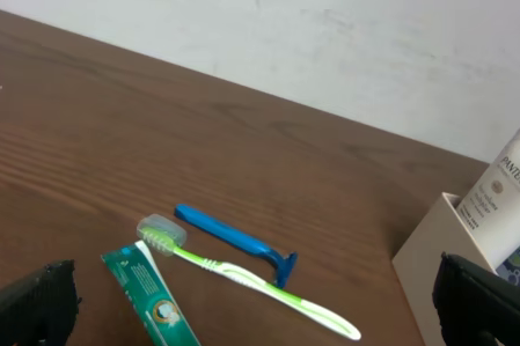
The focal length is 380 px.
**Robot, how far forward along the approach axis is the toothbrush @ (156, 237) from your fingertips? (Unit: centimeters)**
16.2 centimeters forward.

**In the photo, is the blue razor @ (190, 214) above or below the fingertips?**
The blue razor @ (190, 214) appears above the fingertips in the photo.

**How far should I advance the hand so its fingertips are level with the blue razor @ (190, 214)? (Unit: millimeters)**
197 millimeters.

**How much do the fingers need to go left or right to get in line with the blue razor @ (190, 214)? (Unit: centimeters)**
5.0 centimeters left, approximately.

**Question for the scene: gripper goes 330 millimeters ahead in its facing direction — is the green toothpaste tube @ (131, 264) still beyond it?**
No

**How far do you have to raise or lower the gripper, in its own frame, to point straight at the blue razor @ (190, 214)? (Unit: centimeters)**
The up/down offset of the blue razor @ (190, 214) from the tool axis, in the tool frame, is 12.7 centimeters down.

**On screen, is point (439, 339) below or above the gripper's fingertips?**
Point (439, 339) appears below the gripper's fingertips in the photo.

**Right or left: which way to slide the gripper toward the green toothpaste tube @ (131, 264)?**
Left for the green toothpaste tube @ (131, 264).

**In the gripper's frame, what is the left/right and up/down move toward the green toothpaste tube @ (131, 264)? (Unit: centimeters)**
It's 8.3 centimeters left and 12.4 centimeters down in the gripper's frame.

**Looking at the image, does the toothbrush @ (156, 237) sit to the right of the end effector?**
No

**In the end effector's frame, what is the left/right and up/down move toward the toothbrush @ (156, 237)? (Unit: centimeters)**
To center the toothbrush @ (156, 237) on the tool axis, the gripper moves 7.1 centimeters left and 12.4 centimeters down.

